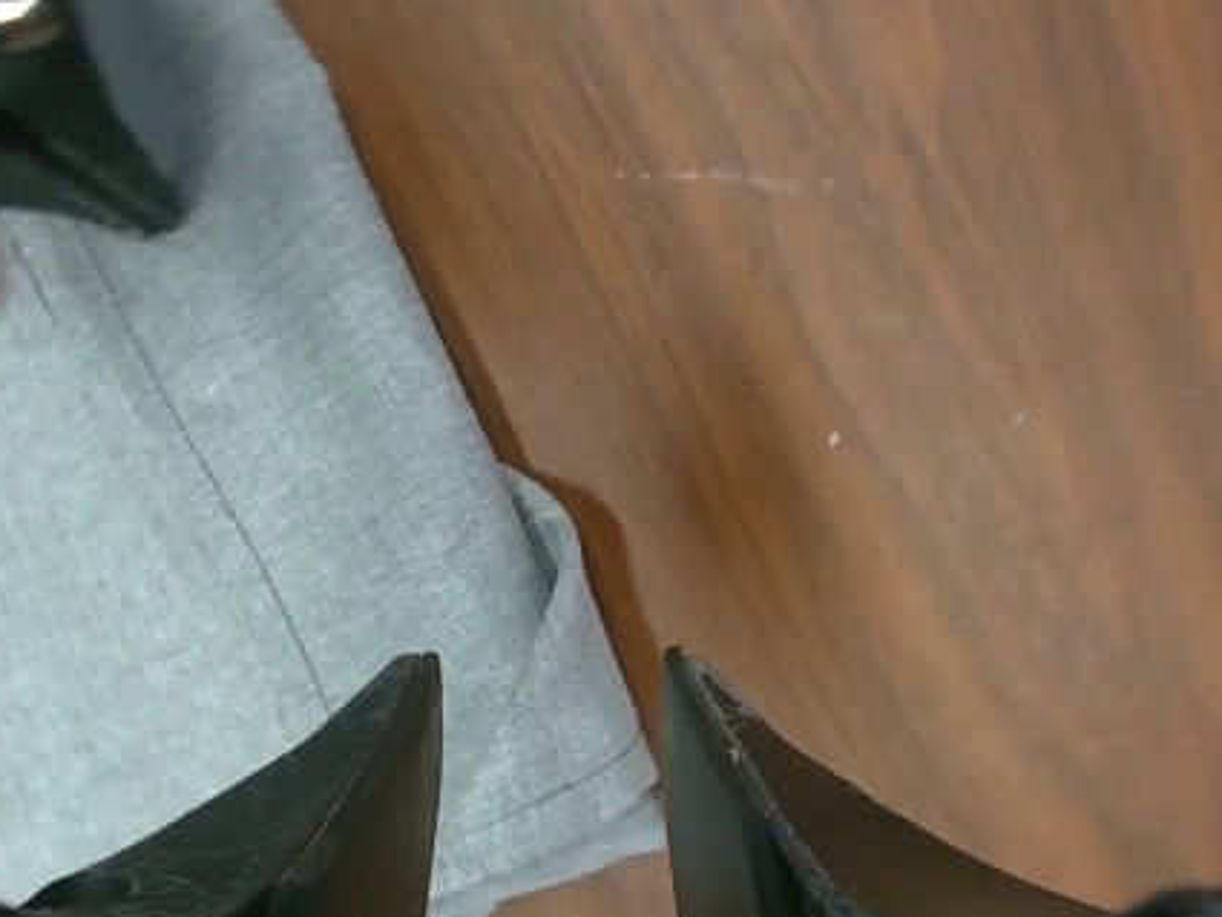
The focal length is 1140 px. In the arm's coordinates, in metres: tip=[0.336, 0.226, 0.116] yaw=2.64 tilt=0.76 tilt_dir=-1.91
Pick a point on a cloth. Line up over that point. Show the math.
Cloth: at (205, 487)
Where the gripper would land: (622, 563)
Error right in the image ~ -0.093 m
Error up in the image ~ 0.016 m
Image right, in the arm's axes = (cos(yaw), sin(yaw)) = (cos(2.64), sin(2.64)) = (-0.877, 0.481)
Image up, in the arm's axes = (-sin(yaw), cos(yaw)) = (-0.481, -0.877)
Move = error right * image right + error up * image up = -0.093 * (-0.877, 0.481) + 0.016 * (-0.481, -0.877) = (0.074, -0.059) m
Goal = tip + move = (0.336, 0.226) + (0.074, -0.059) = (0.410, 0.167) m
Distance to move = sqrt(0.074**2 + (-0.059)**2) = 0.095 m
Lined up before moving (within 0.02 m)? 0.095 >= 0.02, so no
